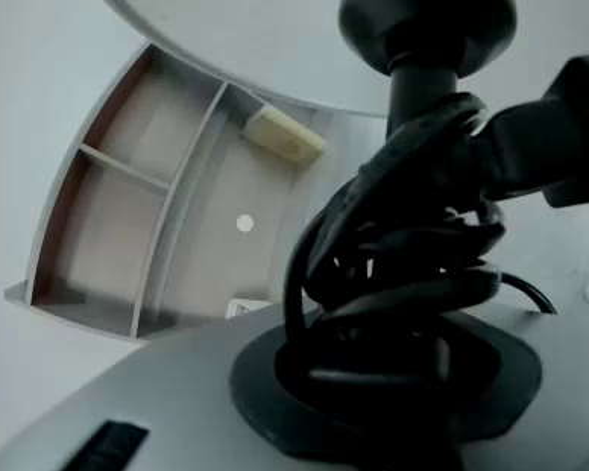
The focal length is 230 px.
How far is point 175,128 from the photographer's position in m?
0.622

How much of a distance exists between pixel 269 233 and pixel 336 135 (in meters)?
0.386

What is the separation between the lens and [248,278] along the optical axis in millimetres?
752

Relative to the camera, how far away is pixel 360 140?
0.574m

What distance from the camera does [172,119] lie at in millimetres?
614

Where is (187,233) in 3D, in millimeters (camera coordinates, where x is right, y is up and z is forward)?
(-299, -1, 664)

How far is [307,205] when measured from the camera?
701 millimetres

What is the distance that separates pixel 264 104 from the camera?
60.4cm

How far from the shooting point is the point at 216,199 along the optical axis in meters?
0.703

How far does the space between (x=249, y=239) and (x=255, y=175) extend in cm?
20.5

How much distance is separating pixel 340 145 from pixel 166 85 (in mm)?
560

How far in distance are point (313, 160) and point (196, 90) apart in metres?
0.425

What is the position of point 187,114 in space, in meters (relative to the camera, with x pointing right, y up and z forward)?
(-0.338, 0.334, 0.634)

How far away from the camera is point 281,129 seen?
2.136ft

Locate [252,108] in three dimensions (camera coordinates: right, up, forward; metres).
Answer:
(-0.141, 0.360, 0.626)

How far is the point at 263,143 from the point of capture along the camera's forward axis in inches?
28.76

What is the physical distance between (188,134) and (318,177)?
406 millimetres

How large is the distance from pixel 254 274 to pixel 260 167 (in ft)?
1.122
